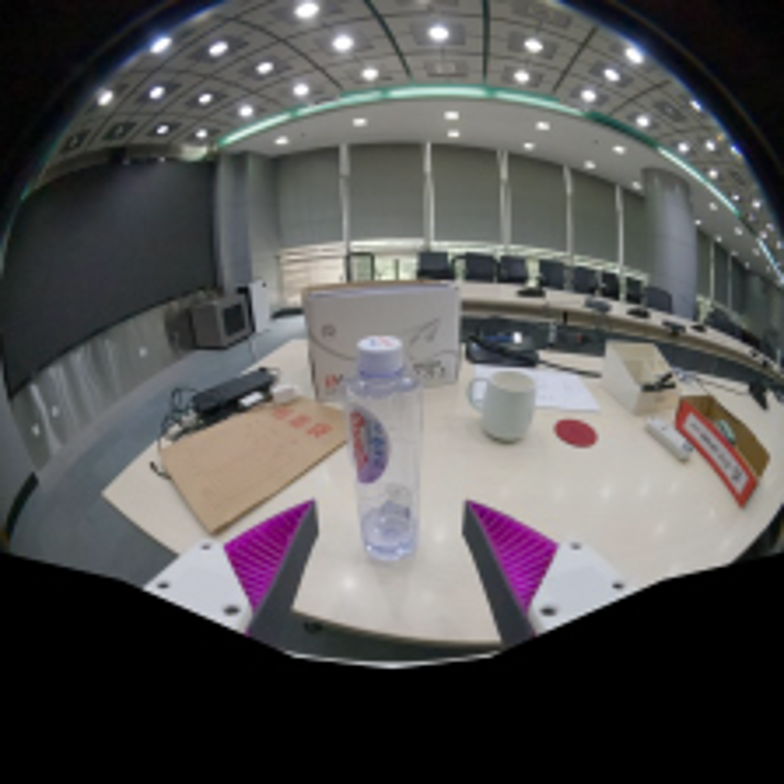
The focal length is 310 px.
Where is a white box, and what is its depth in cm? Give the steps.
Location: (425, 316)
Edge pixels: (308, 344), (458, 327)
Size in pixels = sqrt((458 - 308)^2 + (344 - 327)^2) = 151 px
Real size ≈ 30.8 cm
Depth = focal length * real size / size in pixels = 310 * 30.8 / 151 = 63.2 cm
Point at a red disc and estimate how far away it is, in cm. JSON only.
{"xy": [572, 432], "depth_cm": 49.9}
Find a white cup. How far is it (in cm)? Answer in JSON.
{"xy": [509, 407], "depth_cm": 45.4}
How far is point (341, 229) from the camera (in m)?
4.646
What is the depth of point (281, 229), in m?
4.600
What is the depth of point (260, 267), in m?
4.218
